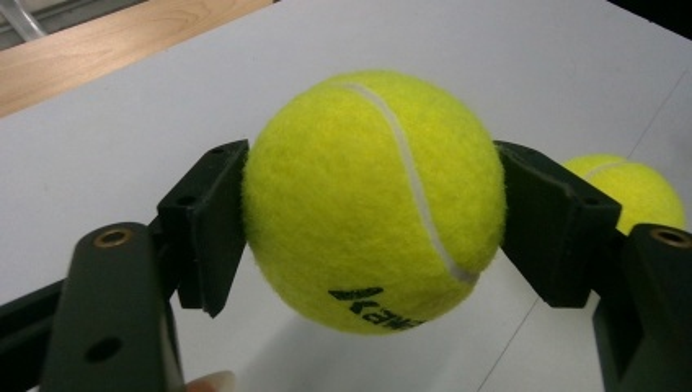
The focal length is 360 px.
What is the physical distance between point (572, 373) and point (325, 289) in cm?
17.3

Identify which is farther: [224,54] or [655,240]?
[224,54]

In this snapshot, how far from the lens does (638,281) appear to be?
6.2 centimetres

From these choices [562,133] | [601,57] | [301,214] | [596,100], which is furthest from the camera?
[601,57]

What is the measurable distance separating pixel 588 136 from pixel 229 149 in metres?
0.275

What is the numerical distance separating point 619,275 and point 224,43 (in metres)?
0.293

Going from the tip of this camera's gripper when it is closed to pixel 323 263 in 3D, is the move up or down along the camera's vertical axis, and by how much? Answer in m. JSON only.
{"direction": "down", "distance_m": 0.016}

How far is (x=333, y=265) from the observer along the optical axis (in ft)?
0.202

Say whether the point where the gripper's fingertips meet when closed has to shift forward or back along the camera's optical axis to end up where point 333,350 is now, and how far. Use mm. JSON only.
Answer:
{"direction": "forward", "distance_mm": 60}

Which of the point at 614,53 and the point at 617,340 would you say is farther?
the point at 614,53

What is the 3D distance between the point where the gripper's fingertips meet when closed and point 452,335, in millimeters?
112

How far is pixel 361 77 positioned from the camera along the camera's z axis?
72 millimetres

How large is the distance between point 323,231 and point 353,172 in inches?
0.44

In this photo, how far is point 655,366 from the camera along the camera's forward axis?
53 millimetres

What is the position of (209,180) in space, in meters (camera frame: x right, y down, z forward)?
(-0.030, -0.004, 0.079)

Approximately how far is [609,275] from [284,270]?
6.6 cm

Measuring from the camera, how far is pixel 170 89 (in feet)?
0.813

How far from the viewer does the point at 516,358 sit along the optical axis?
17.4cm

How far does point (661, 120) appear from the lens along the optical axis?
286 millimetres

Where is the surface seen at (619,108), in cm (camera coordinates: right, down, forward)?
(22.4, -7.2, 28.8)

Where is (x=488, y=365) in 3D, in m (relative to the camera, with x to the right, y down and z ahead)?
(0.069, 0.082, 0.171)

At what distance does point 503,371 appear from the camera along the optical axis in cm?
17.0

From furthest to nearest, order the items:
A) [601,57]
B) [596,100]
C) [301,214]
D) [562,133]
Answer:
[601,57]
[596,100]
[562,133]
[301,214]

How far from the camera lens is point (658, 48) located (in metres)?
0.346

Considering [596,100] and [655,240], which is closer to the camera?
[655,240]

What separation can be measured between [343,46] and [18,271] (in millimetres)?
255

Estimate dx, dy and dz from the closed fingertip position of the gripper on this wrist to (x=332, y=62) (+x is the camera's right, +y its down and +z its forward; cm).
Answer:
(-1.6, -10.1, 17.2)
